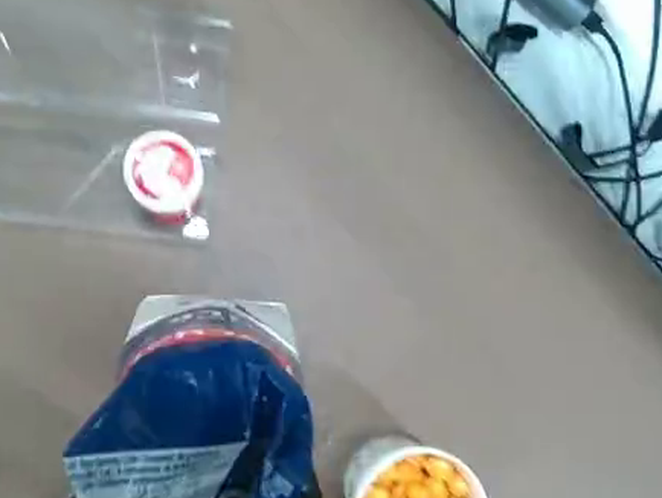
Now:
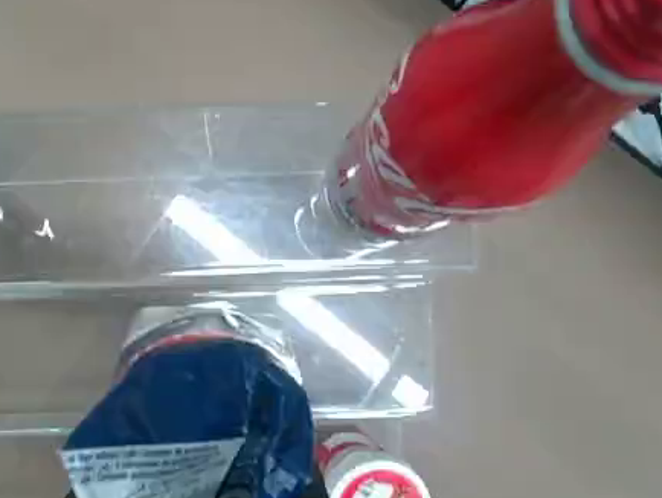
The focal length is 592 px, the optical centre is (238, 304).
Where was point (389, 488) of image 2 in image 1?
[171, 153]
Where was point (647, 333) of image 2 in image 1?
[421, 141]
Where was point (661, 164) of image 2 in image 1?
[449, 13]
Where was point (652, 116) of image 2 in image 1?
out of view
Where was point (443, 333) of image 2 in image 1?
[263, 113]
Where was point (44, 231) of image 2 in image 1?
out of view
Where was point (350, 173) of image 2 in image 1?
out of view
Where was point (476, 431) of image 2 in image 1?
[279, 195]
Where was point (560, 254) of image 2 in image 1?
[362, 67]
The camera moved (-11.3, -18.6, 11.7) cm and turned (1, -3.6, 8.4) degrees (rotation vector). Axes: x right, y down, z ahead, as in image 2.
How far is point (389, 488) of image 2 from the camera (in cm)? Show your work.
In image 1: (171, 153)
Lens distortion: small
With the camera's turn undone = (171, 153) rotated by (-1, 3.6, -8.4) degrees = (188, 173)
Shift in y = 173 - 488 = -315 px
Pixels from centre = 173 - 304 = -131 px
Depth = (focal length · move down - pixels from centre · move ahead) / shift = (592 · (-18.6) - (-131) · 11.7) / (-315) = (-11011.2 - (-1532.7)) / (-315) = -9478.5 / (-315) = 30.1 cm
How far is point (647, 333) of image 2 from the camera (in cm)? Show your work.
In image 1: (421, 141)
Lens distortion: small
With the camera's turn undone = (421, 141) rotated by (-1, 3.6, -8.4) degrees = (436, 121)
Shift in y = 121 - 333 = -212 px
Pixels from centre = 121 - 304 = -183 px
Depth = (focal length · move down - pixels from centre · move ahead) / shift = (592 · (-18.6) - (-183) · 11.7) / (-212) = (-11011.2 - (-2141.1)) / (-212) = -8870.1 / (-212) = 41.8 cm
